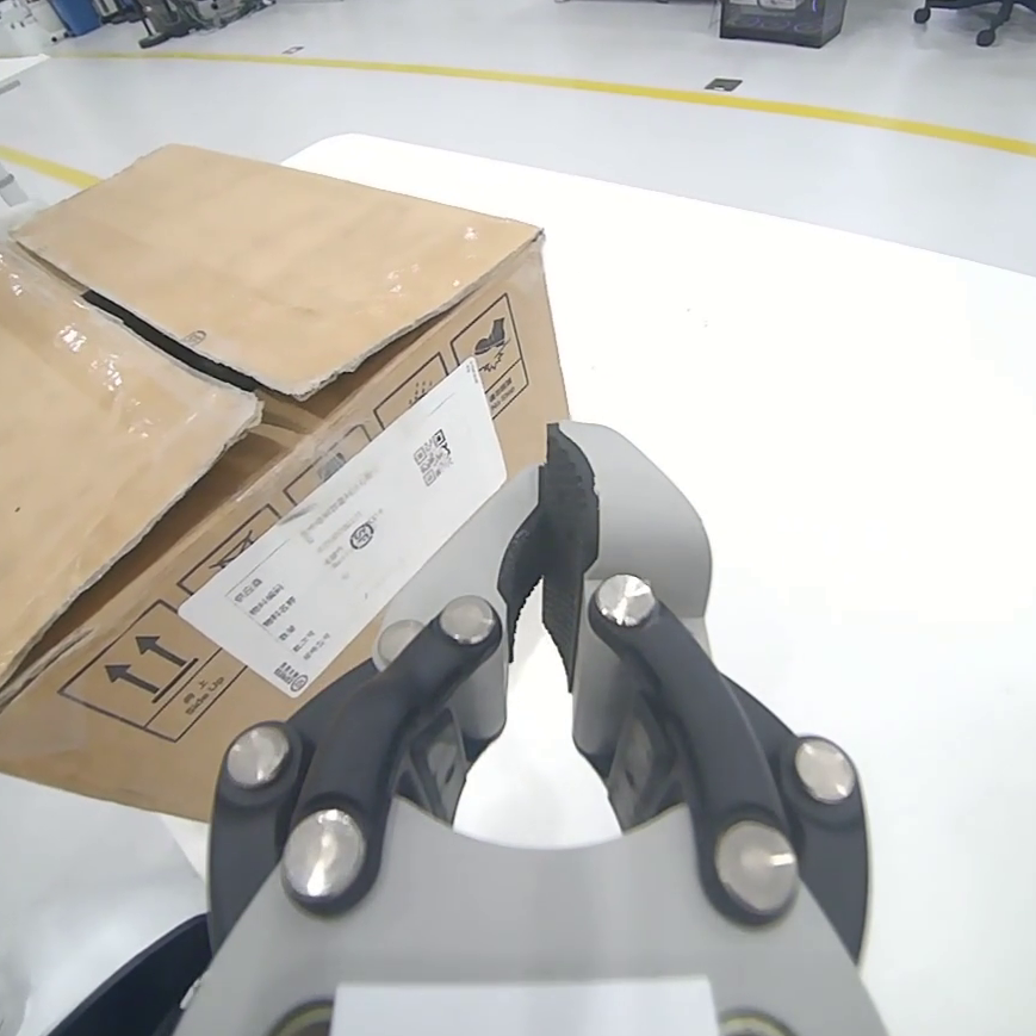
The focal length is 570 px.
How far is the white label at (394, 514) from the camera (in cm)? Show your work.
Real size ≈ 12.8 cm
Edge pixels: (234, 655), (494, 427)
Apparent size = √((494 − 234)² + (655 − 427)²) = 346 px
Distance = focal length × real size / apparent size = 570 × 12.8 / 346 = 21.1 cm
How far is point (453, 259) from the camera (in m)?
0.22
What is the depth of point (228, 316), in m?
0.21
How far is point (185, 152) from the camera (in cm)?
33.8
